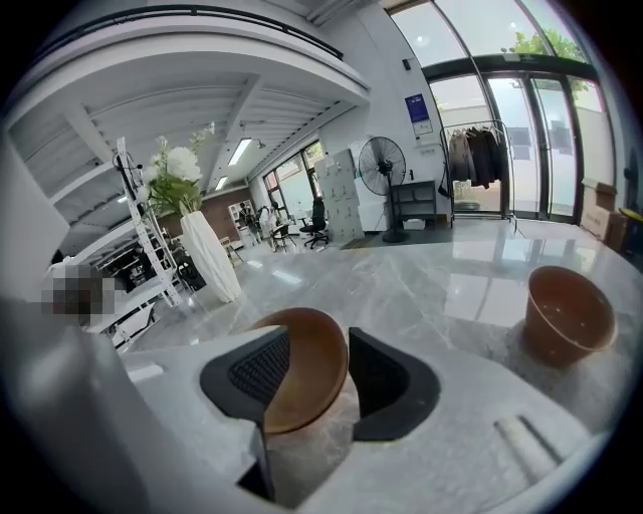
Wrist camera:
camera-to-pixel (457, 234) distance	1.7 m.
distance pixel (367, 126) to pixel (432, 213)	2.0 m.
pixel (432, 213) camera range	2.1 m.
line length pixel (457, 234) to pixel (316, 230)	2.9 m.
